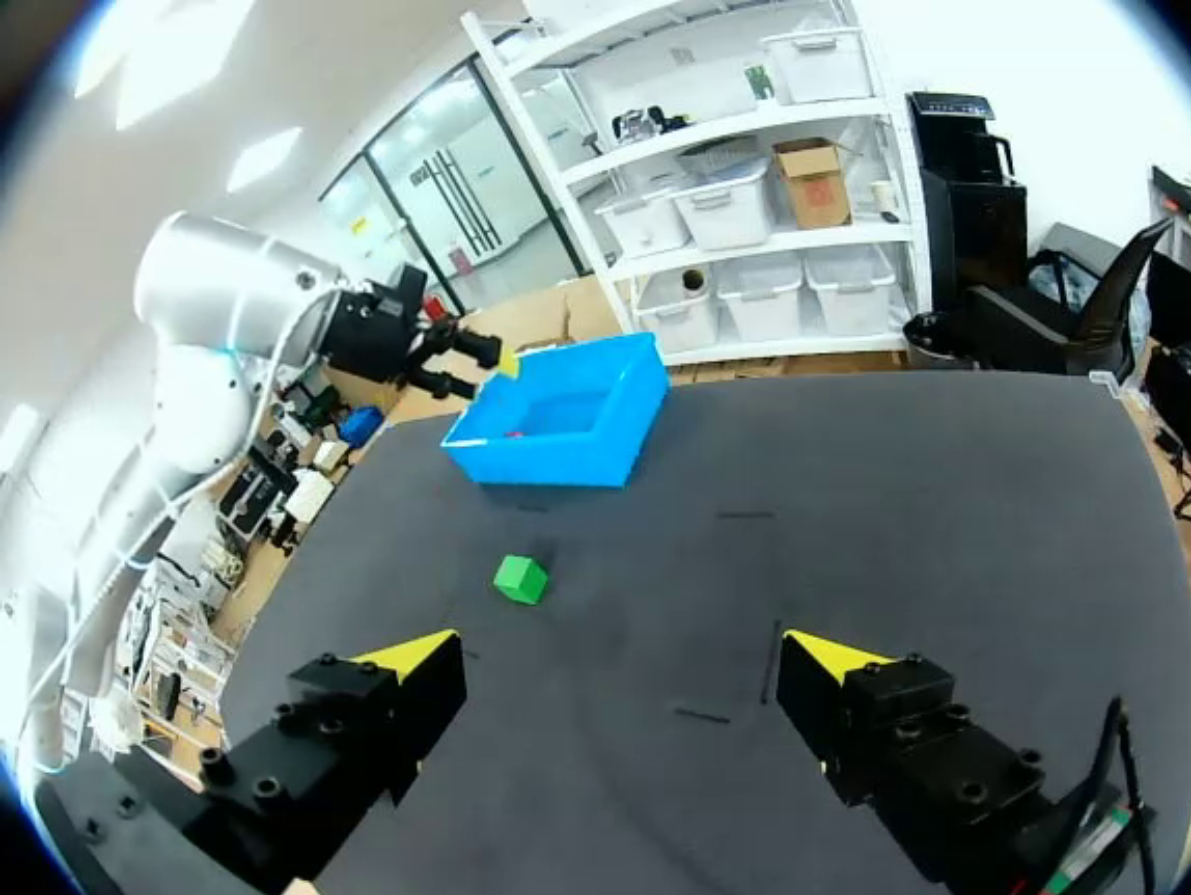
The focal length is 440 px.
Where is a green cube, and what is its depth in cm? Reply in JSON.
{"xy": [521, 580], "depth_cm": 34.7}
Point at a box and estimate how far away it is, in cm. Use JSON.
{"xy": [565, 412], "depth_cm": 54.9}
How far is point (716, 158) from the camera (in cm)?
114.3
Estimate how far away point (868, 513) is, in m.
0.30
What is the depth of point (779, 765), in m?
0.21
